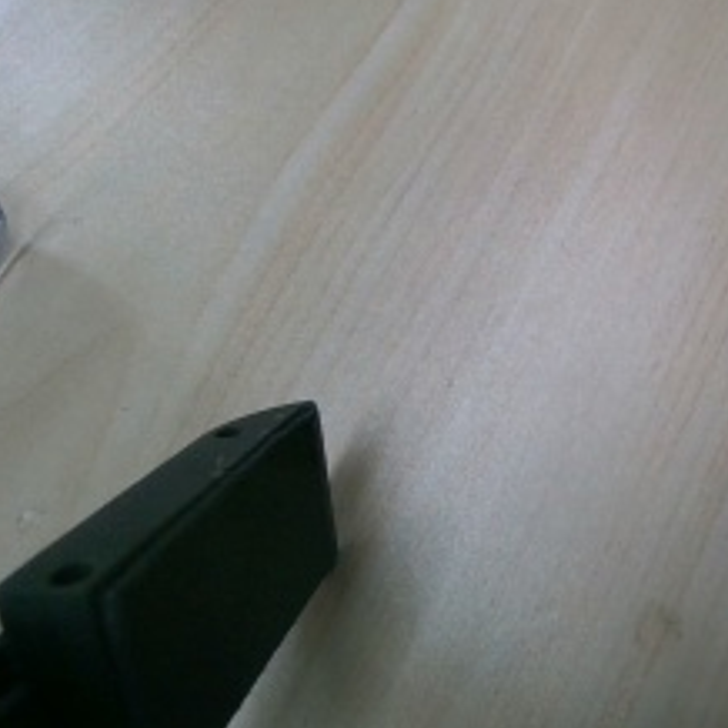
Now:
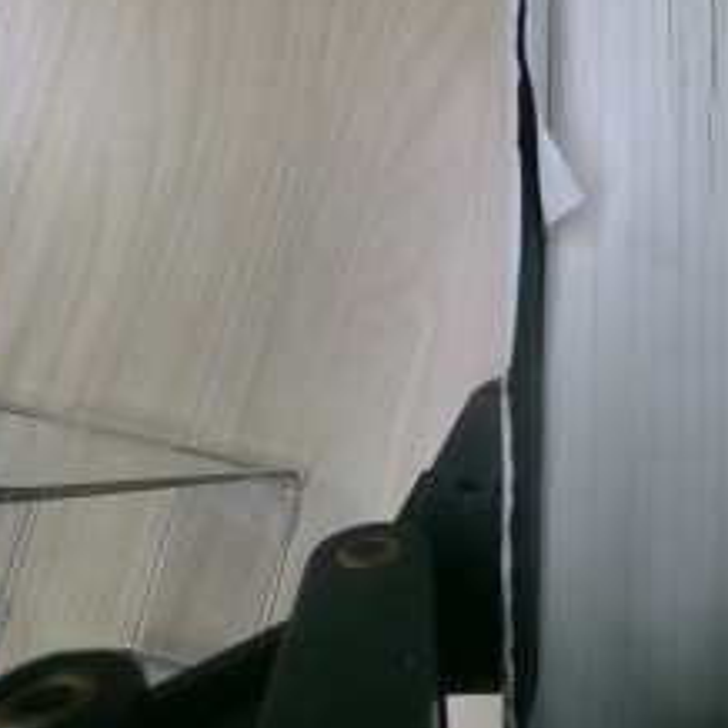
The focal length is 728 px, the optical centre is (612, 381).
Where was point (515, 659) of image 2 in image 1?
moved
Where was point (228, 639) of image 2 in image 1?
out of view
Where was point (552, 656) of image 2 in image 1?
moved
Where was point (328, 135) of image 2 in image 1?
out of view
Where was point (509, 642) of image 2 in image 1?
moved
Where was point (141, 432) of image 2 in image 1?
out of view
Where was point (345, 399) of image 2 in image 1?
[204, 89]
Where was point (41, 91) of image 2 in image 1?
out of view
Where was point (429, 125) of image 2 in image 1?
out of view
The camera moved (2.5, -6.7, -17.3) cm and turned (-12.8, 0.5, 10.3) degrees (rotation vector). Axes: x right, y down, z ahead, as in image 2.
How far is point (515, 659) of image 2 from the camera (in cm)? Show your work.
Match in image 1: it moved, so can't triangulate
Depth ≈ 7.6 cm
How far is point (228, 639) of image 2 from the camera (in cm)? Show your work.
Match in image 1: out of view, so can't triangulate
Depth ≈ 27.3 cm
